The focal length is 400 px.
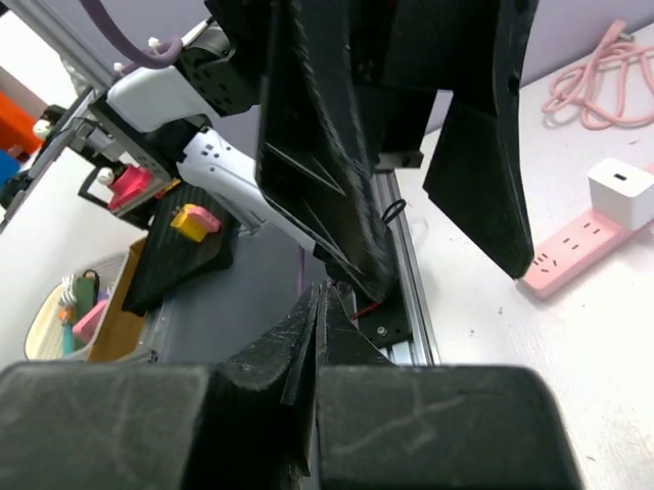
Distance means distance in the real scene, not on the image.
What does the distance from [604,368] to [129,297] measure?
0.889 metres

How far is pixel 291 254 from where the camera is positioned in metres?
0.731

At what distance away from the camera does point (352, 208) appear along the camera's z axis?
143 millimetres

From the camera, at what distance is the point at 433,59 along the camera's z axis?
17.5cm

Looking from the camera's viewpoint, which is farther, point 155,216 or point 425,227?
point 155,216

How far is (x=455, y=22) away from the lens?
16.9 centimetres

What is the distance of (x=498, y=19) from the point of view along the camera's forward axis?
161mm

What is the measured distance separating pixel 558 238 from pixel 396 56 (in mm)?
371

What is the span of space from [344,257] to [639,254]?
41.9 cm

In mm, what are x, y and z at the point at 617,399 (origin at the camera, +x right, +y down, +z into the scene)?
(256, 142, 359)

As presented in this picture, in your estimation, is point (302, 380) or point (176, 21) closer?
point (302, 380)

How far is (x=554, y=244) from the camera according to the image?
0.450m

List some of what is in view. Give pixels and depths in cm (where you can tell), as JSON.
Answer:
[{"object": "white adapter", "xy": [623, 192], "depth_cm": 38.5}, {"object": "pink cord", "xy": [592, 71]}, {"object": "pink socket strip", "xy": [572, 255], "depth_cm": 43.2}]

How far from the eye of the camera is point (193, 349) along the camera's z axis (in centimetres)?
71.8

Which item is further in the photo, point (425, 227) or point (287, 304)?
point (287, 304)

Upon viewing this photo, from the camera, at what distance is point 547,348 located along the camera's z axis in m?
0.416

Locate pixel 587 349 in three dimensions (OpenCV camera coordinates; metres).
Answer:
(0.251, 0.106, 0.396)

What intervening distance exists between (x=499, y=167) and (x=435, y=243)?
0.419m
